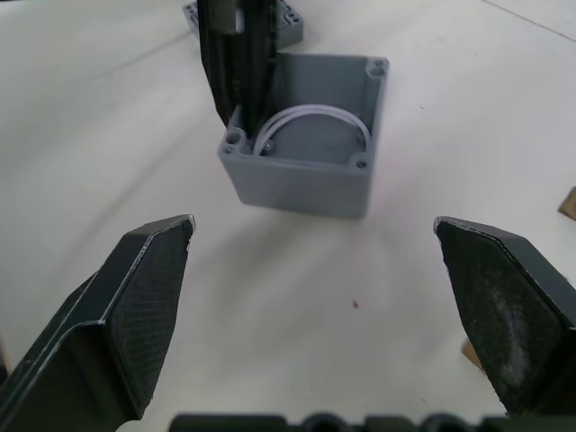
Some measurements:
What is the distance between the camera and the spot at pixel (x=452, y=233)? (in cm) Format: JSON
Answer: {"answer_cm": 9.6}
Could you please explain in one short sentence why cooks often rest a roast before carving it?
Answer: Resting lets the juices settle so that less is lost when the meat is carved.
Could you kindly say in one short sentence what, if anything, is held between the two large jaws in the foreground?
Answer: The two large jaws are open and not holding anything.
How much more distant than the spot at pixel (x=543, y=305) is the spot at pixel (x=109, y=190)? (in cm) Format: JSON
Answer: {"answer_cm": 14.7}
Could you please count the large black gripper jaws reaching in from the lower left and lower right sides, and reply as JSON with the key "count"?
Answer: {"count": 2}
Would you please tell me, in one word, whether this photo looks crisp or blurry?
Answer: Blurry
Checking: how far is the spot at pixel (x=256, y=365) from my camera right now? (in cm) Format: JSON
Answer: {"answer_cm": 15.0}
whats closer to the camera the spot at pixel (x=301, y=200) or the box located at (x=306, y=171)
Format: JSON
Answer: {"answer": "box located at (x=306, y=171)"}
